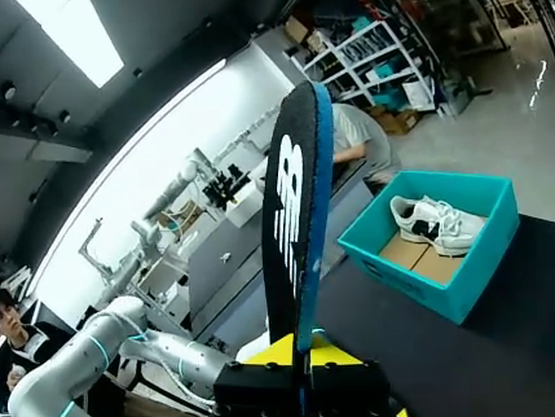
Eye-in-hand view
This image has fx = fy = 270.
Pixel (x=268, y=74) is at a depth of 460.3 cm.
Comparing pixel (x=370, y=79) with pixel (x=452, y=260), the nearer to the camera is pixel (x=452, y=260).
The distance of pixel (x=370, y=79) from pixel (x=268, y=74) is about 196.3 cm.
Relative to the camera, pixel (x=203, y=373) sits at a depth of 52.0 cm.
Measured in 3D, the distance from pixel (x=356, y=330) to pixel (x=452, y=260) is 29.7 cm.
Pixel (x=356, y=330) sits 60.8 cm from the camera.
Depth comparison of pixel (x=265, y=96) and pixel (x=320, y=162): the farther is pixel (x=265, y=96).
